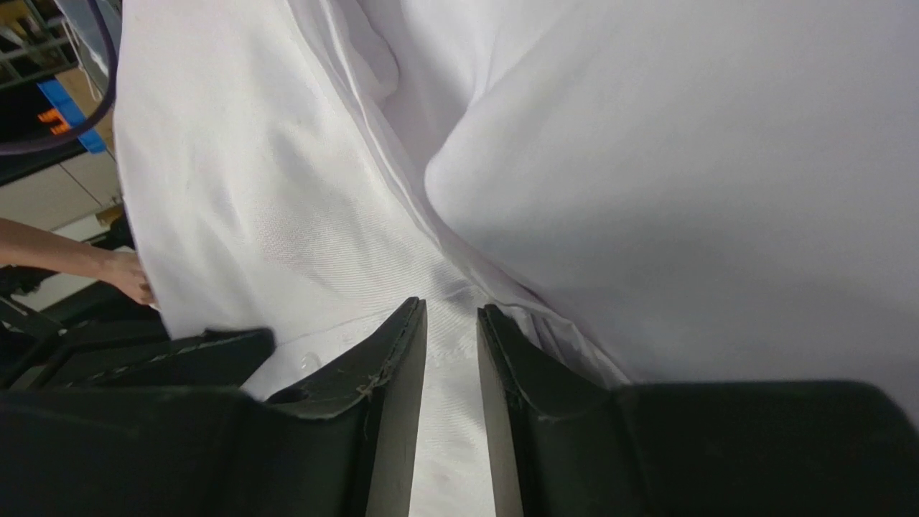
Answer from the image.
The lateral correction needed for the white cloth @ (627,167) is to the right.
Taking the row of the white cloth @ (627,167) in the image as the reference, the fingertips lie below it.
